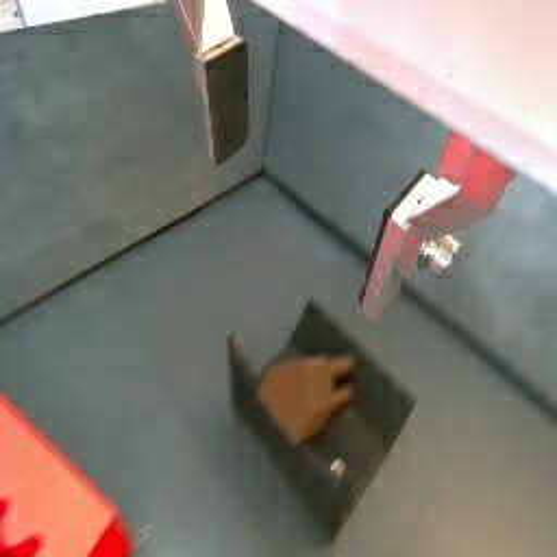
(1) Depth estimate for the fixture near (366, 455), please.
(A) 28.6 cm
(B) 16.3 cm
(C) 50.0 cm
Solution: (A) 28.6 cm
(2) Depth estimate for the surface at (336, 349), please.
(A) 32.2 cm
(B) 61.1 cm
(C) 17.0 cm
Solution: (A) 32.2 cm
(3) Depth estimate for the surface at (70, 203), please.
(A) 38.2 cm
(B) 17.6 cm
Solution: (A) 38.2 cm
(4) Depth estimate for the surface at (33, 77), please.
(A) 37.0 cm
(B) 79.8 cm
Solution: (A) 37.0 cm
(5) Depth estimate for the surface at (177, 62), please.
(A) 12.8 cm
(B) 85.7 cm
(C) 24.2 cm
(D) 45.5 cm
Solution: (D) 45.5 cm
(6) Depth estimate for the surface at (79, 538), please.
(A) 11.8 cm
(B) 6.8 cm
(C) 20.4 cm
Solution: (C) 20.4 cm
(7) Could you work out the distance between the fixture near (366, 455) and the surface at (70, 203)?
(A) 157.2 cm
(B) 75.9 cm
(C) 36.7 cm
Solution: (C) 36.7 cm
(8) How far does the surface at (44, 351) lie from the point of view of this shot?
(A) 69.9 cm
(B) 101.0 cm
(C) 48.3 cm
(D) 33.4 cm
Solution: (D) 33.4 cm
